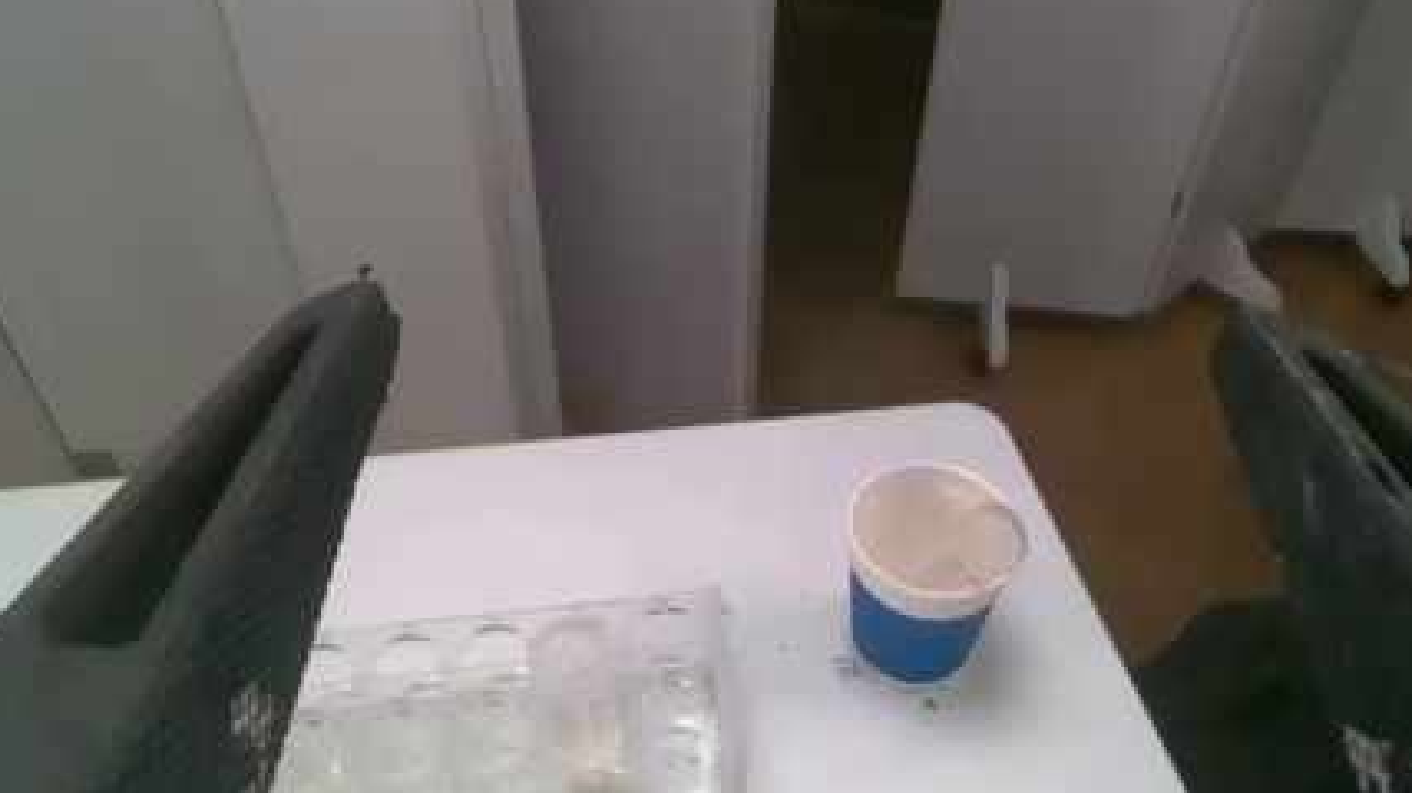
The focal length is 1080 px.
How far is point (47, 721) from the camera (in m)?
0.069
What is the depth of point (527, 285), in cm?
114.1
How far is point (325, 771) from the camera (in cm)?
41.8
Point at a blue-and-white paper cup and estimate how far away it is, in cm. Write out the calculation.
Pixel: (937, 527)
Endpoints: (939, 467), (939, 679)
Size in pixels = 679 - 467 = 212 px
True size ≈ 9.9 cm
Distance from the camera = focal length * true size / size in pixels = 1080 * 9.9 / 212 = 50.4 cm
